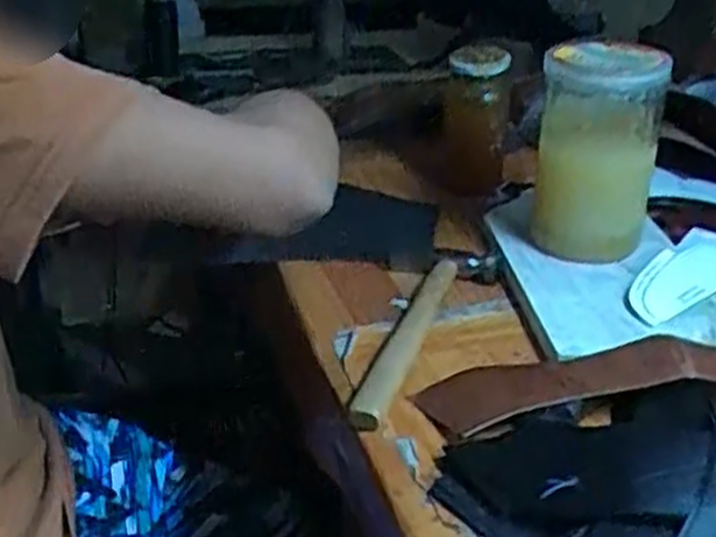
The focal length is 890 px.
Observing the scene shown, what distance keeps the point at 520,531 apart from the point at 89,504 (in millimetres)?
458

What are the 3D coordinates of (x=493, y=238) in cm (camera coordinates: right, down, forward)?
(12.1, -2.7, 81.0)

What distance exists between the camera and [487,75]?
2.966 feet

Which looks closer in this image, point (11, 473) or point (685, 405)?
point (685, 405)

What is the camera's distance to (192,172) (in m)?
0.54

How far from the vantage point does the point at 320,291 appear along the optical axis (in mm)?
830

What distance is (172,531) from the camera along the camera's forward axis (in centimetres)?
87.0

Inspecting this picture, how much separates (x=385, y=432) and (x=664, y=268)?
0.30 m

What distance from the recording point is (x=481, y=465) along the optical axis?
1.817ft

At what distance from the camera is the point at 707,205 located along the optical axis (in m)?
0.90

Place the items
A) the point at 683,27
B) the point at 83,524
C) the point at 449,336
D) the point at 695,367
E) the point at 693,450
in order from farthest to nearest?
the point at 683,27 → the point at 83,524 → the point at 449,336 → the point at 695,367 → the point at 693,450

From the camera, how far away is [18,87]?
50.6 cm

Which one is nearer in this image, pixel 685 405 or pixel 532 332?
pixel 685 405

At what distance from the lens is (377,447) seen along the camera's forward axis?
22.82 inches

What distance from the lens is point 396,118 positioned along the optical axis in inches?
39.68

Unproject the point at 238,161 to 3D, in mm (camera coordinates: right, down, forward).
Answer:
(-74, -66, 545)

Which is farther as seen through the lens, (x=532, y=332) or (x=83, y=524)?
(x=83, y=524)

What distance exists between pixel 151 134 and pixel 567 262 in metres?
0.41

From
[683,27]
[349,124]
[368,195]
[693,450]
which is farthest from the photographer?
[683,27]

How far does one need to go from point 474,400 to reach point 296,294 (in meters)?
0.27

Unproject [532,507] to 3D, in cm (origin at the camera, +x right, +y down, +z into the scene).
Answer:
(9.8, 13.5, 51.4)

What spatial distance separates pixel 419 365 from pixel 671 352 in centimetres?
17.4

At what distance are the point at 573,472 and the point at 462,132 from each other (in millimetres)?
524
